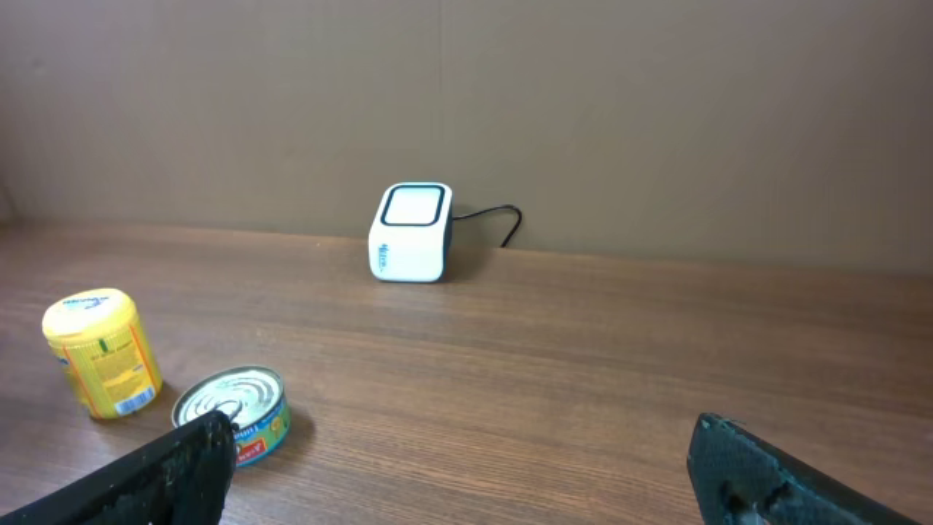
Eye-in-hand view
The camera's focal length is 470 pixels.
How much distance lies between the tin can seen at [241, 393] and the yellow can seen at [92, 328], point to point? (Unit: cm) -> roughly 11.5 cm
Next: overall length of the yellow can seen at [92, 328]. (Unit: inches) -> roughly 3.9 in
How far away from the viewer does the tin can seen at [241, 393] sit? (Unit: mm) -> roughly 340 mm
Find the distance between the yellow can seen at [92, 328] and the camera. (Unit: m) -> roughly 0.336 m
